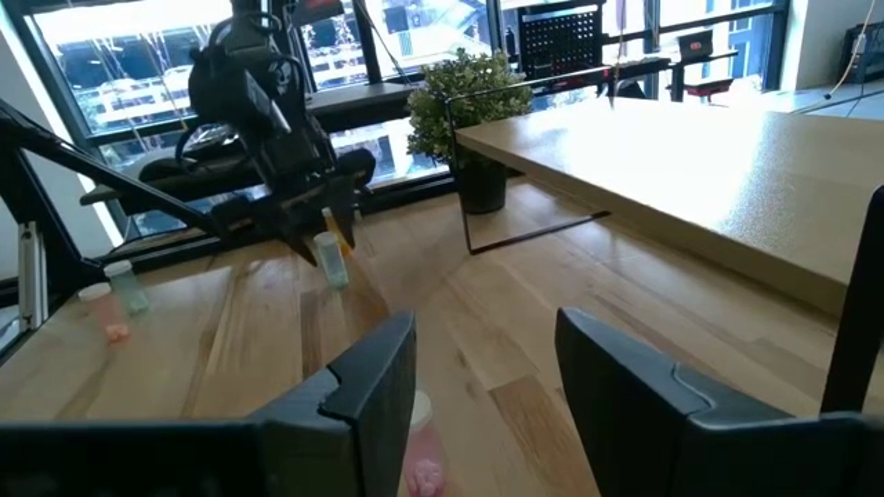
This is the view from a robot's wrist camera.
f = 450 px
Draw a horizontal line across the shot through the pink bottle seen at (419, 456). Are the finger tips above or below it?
above
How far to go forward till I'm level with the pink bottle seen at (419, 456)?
approximately 12.6 centimetres
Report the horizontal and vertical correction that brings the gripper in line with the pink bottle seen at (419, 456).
left: 3.1 centimetres, down: 17.0 centimetres
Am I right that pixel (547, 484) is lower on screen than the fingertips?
yes
